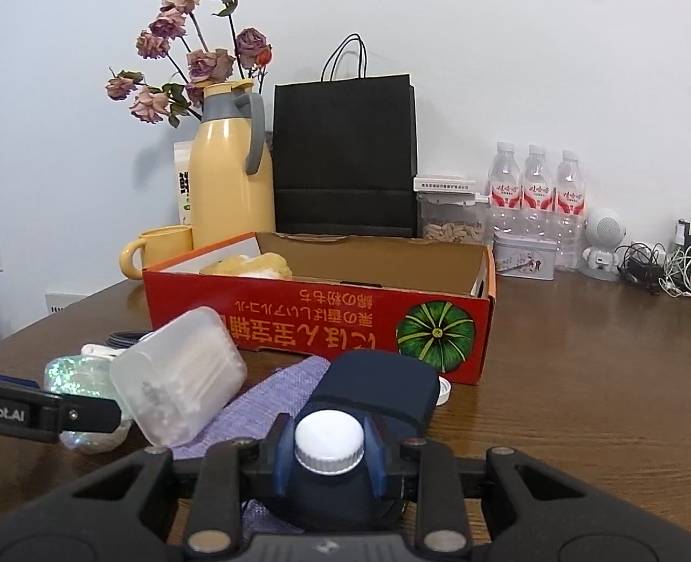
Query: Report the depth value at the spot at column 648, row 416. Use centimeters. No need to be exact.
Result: approx. 23 cm
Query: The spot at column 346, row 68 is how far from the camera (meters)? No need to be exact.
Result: approx. 0.73 m
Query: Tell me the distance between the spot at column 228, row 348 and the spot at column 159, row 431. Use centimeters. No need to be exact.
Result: approx. 7 cm
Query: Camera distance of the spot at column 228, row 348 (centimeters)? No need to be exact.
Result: approx. 26 cm
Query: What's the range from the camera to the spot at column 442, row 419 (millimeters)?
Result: approx. 251 mm
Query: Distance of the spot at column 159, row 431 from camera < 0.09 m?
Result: no
